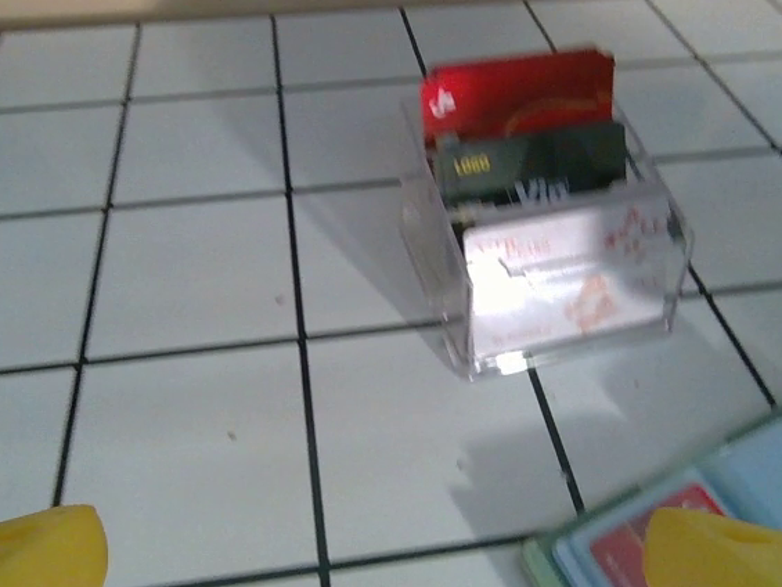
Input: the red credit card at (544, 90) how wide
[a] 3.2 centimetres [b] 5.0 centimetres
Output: a
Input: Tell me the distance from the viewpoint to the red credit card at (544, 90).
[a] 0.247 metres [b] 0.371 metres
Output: a
